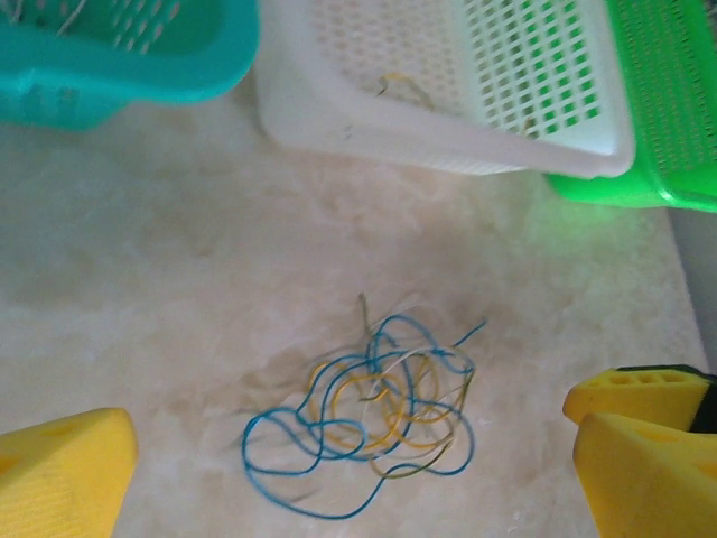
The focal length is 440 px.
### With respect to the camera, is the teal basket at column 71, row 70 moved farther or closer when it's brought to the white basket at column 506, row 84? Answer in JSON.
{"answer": "farther"}

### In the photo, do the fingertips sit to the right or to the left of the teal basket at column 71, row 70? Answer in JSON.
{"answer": "right"}

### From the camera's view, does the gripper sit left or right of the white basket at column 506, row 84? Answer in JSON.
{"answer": "left"}

